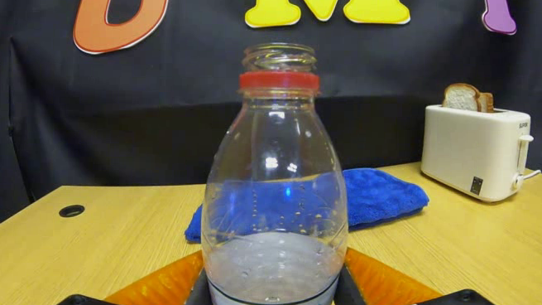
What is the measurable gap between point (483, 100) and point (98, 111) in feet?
2.464

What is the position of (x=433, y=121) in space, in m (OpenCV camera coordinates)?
(0.299, -0.062, 0.419)

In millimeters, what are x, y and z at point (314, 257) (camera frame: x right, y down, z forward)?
(15, 41, 84)

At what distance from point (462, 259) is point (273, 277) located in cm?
24.6

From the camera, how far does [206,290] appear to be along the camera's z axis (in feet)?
0.321

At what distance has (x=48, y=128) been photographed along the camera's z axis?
502 millimetres

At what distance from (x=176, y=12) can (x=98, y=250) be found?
19.72 inches

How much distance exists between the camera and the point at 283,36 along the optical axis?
0.447m

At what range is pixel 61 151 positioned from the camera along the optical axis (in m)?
0.519

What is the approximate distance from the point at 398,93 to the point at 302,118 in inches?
18.00

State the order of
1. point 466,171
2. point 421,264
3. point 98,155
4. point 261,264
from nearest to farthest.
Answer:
point 261,264 → point 421,264 → point 466,171 → point 98,155

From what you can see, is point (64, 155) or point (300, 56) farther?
point (64, 155)

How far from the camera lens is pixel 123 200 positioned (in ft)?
1.434

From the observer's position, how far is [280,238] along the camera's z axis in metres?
0.081

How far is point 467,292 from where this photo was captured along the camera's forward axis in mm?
63

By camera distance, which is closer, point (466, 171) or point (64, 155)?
point (466, 171)

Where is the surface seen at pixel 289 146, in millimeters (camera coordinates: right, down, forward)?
(6, -2, 84)

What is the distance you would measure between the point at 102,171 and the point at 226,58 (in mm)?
410

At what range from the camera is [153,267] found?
247 millimetres

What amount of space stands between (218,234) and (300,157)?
0.138 feet

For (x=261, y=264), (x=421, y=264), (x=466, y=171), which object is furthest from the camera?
(x=466, y=171)

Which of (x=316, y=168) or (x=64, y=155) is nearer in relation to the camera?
(x=316, y=168)

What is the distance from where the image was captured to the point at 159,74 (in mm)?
465
